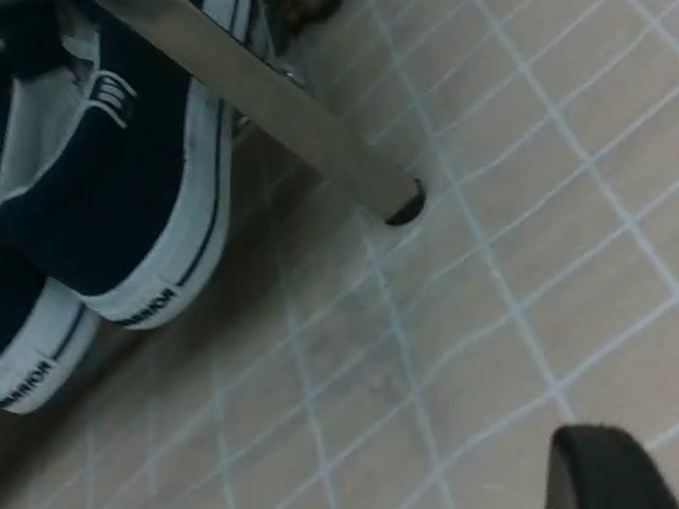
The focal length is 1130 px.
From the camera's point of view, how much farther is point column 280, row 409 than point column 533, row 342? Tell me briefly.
8.5 cm.

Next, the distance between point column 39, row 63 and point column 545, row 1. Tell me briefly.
Somewhere around 21.2 cm.

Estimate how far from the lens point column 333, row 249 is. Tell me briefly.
Estimated at 50.3 cm.

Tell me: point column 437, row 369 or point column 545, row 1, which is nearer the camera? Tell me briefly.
Point column 437, row 369 is the nearer one.

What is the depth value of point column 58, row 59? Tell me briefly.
45.8 cm.

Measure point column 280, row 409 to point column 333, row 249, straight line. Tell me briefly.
7.9 cm

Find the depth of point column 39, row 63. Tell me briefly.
Estimated at 45.3 cm.

